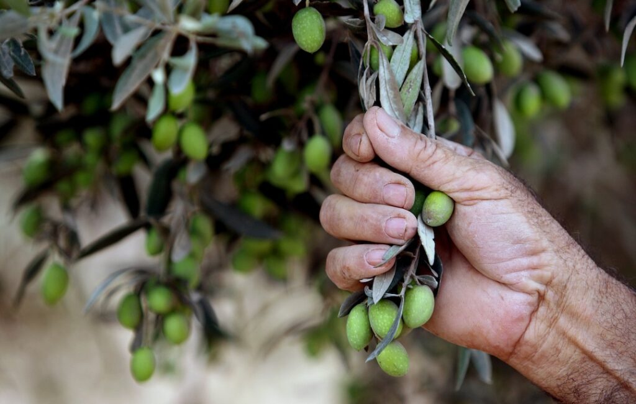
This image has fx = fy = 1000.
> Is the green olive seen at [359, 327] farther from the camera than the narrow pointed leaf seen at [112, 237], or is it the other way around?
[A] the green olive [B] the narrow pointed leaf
B
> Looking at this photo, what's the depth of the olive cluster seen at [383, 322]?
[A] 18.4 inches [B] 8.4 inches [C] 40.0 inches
A
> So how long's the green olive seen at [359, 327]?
0.9 inches
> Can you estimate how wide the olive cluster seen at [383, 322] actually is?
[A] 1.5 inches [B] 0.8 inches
A
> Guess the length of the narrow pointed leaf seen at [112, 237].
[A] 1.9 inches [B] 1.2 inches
A
